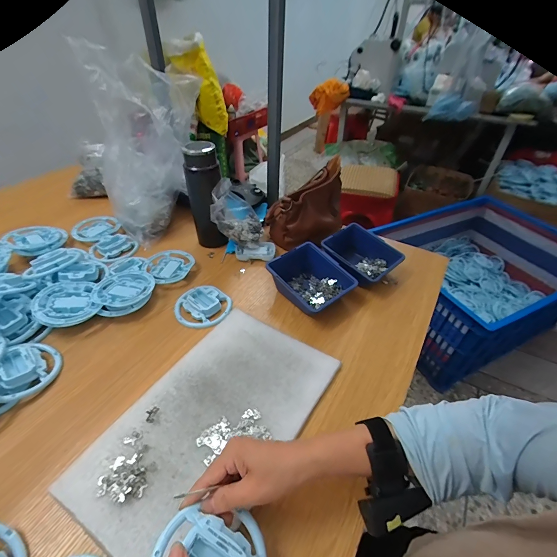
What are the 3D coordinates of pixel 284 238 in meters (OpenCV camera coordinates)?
(0.014, -0.091, 0.685)

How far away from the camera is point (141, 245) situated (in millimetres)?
704

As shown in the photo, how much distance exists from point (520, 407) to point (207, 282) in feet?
1.670

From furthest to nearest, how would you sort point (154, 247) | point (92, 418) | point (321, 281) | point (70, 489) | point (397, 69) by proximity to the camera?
point (397, 69) > point (154, 247) > point (321, 281) > point (92, 418) > point (70, 489)

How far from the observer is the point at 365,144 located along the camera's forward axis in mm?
1807

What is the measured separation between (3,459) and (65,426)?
0.219ft

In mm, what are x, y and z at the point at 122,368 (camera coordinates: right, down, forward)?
(-248, 144, 480)

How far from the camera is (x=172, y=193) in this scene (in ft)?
2.602

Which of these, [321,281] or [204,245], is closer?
[321,281]

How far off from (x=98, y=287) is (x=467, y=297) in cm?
140.1

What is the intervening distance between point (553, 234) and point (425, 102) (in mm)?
802

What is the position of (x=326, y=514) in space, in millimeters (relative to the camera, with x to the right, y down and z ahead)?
(55, 271, 346)

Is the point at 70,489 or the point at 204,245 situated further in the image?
the point at 204,245

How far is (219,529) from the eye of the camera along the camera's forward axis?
28.4 centimetres

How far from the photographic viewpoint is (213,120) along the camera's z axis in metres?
1.763

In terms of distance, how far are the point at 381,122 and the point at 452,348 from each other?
210.6 centimetres

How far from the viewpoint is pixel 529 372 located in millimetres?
1231

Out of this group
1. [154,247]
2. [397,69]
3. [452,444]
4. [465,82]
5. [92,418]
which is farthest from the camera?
[397,69]

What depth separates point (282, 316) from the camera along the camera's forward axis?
560 millimetres

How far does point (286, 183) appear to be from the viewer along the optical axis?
7.365 ft

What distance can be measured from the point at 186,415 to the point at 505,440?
0.362 meters

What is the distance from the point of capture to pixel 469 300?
4.312 feet

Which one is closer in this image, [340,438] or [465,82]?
[340,438]
